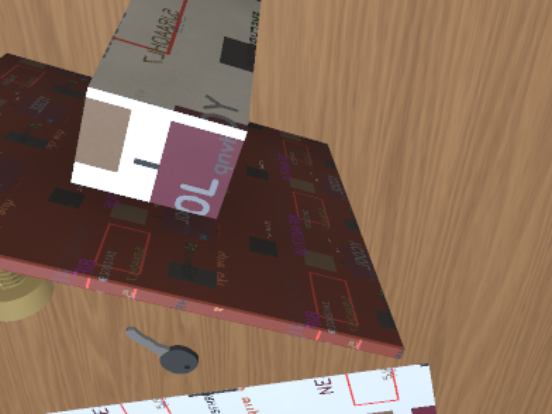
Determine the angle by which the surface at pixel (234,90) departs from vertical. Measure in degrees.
~0°
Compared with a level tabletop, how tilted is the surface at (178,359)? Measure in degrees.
~1°
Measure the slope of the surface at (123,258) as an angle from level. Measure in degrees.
~75°
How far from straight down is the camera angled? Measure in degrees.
~39°
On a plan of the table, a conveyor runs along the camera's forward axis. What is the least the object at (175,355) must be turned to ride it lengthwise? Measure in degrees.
~47°
